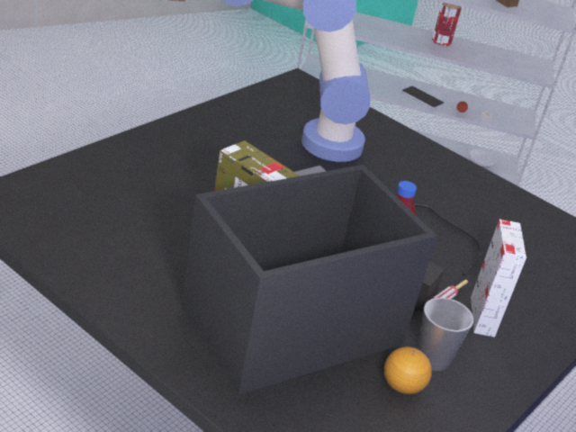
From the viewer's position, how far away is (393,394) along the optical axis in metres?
1.353

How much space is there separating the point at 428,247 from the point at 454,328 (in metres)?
0.169

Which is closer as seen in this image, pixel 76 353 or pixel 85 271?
pixel 85 271

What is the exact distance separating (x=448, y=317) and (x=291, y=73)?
94.9cm

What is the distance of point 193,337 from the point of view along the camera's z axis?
138.4cm

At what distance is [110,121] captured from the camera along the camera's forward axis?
10.214 ft

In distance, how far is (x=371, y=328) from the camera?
4.517ft

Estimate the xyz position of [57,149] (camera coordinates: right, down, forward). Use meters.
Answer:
(-0.750, -0.215, 2.918)

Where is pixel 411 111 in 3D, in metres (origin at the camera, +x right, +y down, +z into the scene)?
(0.489, -0.414, 3.550)

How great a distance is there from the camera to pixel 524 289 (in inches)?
63.89

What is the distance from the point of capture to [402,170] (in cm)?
189.5

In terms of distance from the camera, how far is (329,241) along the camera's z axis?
4.947ft

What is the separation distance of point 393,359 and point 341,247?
0.262 metres

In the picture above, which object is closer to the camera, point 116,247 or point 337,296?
point 337,296

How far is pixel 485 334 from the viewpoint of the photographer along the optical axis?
149.9 cm

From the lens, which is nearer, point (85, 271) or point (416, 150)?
point (85, 271)

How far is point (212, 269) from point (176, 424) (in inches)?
34.62
